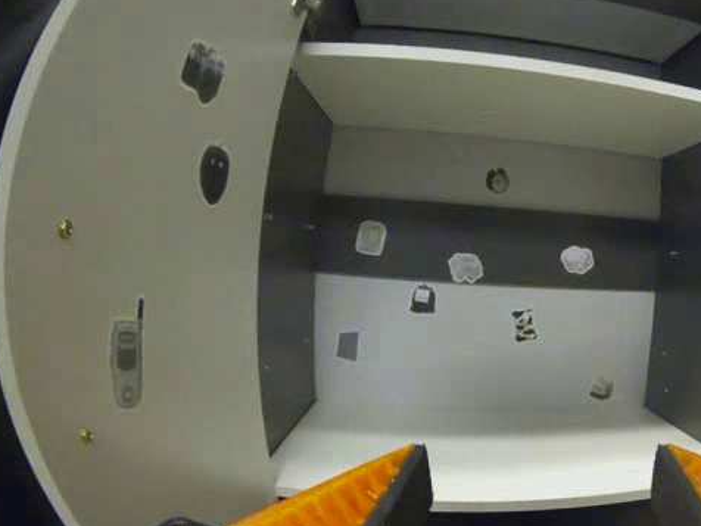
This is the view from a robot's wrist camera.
Which of the surface at <226, 137> and the surface at <575, 245> is at the front, depth-wise?
Answer:
The surface at <226, 137>
Is the surface at <471, 482> in front of the surface at <452, 307>, as seen from the camera? (yes/no)
Answer:
Yes
What depth does the camera see the surface at <223, 130> at (m)?
Answer:
Roughly 0.29m
Report the point-to-point distance between the surface at <598, 124> and the surface at <444, 391>. (in m)
Answer:
Roughly 0.45m
At what distance from the camera does the surface at <444, 391> appear (m)?
Answer:
Roughly 0.63m
What distance separates the surface at <598, 124> from the camera (m)?
Answer:
Roughly 0.48m
